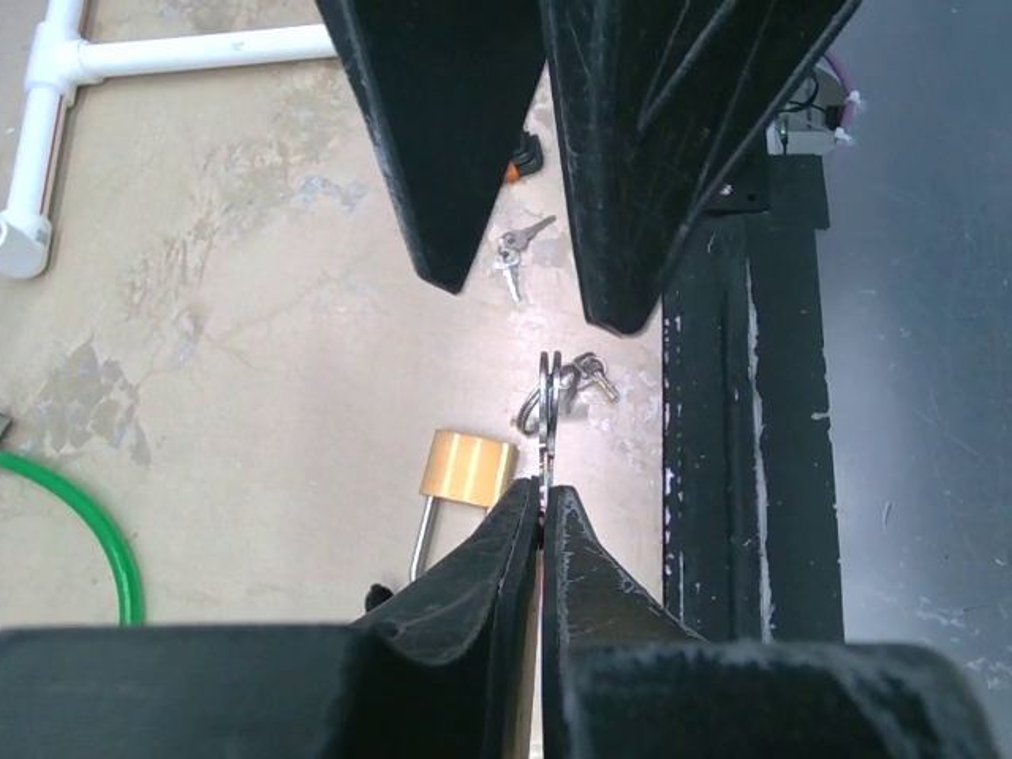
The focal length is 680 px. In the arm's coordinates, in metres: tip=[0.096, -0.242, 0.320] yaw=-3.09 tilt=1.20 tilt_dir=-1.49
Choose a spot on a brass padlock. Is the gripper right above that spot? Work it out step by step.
Brass padlock: pixel (470, 462)
Going straight down, the gripper lands at: (601, 592)
Gap right in the image: about -0.085 m
Gap up in the image: about 0.081 m
Image right, in the arm's axes = (cos(yaw), sin(yaw)) = (cos(-3.09), sin(-3.09)) = (-0.999, -0.052)
Image up, in the arm's axes = (-sin(yaw), cos(yaw)) = (0.052, -0.999)
Move = gap right * image right + gap up * image up = -0.085 * (-0.999, -0.052) + 0.081 * (0.052, -0.999) = (0.089, -0.076) m
Target = tip + move = (0.096, -0.242) + (0.089, -0.076) = (0.185, -0.318) m
Distance to move = sqrt(0.089^2 + (-0.076)^2) = 0.117 m
Lined up (within 0.02 m)? 0.117 >= 0.02, so no
